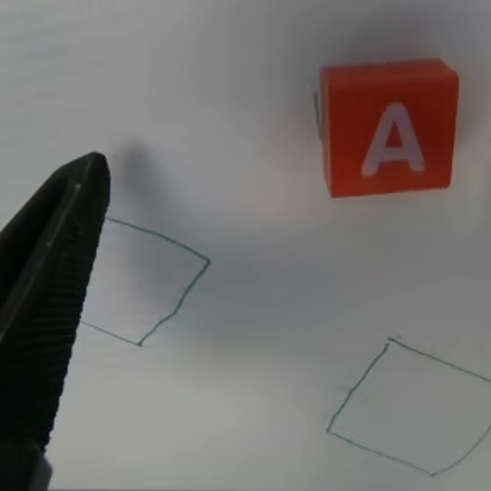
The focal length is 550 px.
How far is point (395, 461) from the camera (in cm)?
20.3
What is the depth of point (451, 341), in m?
0.175
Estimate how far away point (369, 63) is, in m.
0.131
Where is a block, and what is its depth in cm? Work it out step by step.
Position in the image: (390, 131)
Edges: (322, 133), (454, 123)
Size in the image = √((454 − 322)² + (133 − 123)²) = 132 px
Actual size ≈ 2.9 cm
Distance from the camera = focal length × actual size ÷ size in the image = 550 × 2.9 ÷ 132 = 12.1 cm
